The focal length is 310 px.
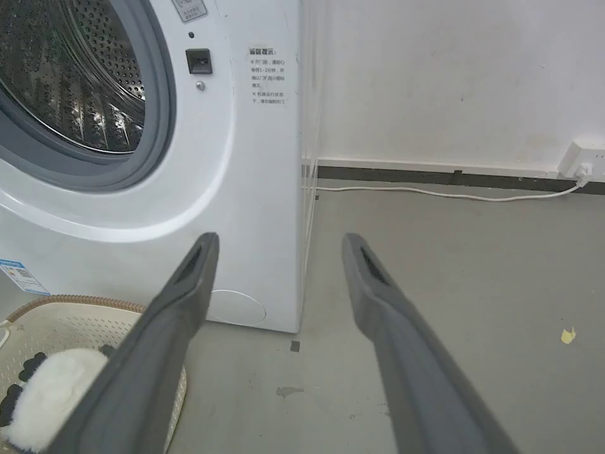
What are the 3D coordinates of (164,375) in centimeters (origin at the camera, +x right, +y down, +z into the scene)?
(-2.9, 3.2, 6.3)

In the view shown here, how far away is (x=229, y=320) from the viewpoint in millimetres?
562

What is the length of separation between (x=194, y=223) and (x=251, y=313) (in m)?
0.214

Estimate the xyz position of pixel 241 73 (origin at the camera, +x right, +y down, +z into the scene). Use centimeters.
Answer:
(-5.4, -13.5, 26.3)

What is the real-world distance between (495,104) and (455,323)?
20.80 inches

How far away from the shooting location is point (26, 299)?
2.074ft

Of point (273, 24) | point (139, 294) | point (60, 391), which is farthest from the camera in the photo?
point (139, 294)

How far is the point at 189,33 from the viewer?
0.263 metres

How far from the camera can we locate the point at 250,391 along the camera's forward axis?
0.519 metres

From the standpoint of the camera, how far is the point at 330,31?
0.699 m

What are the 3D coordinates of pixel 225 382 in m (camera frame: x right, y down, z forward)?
(-0.136, 0.273, 0.528)

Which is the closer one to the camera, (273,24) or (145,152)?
(273,24)

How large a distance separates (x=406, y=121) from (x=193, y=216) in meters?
0.649

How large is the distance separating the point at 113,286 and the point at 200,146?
36.5 cm

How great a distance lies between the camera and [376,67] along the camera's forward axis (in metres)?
0.743

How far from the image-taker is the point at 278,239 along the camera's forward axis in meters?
0.397

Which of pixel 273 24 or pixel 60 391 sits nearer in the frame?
pixel 273 24

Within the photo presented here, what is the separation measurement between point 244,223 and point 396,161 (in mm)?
634

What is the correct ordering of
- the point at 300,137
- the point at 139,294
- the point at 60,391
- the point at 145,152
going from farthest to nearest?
the point at 139,294 → the point at 60,391 → the point at 145,152 → the point at 300,137

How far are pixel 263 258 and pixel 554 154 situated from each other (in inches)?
33.28

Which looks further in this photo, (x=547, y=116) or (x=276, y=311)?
(x=547, y=116)

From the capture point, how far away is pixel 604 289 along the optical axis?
67.3 centimetres

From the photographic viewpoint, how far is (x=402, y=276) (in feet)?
2.299
